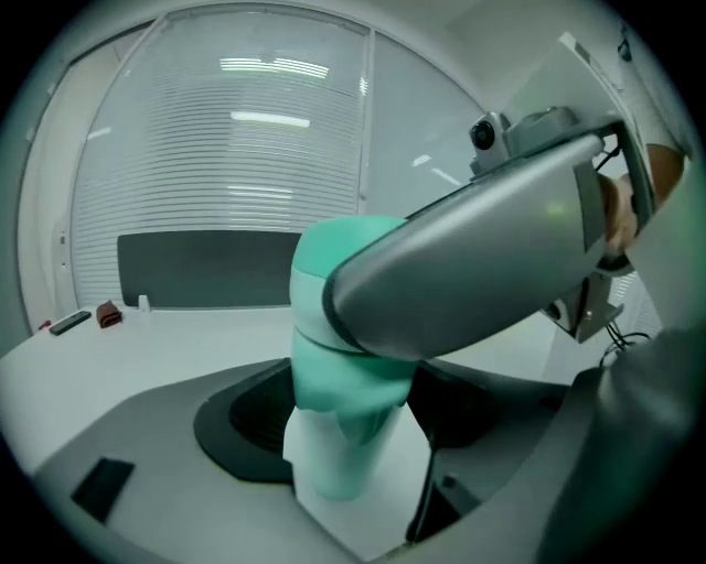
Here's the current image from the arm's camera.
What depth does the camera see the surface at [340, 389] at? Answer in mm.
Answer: 57 millimeters
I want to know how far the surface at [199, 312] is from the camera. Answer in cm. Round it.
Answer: 42 centimeters
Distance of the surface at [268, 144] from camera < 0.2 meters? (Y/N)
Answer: N
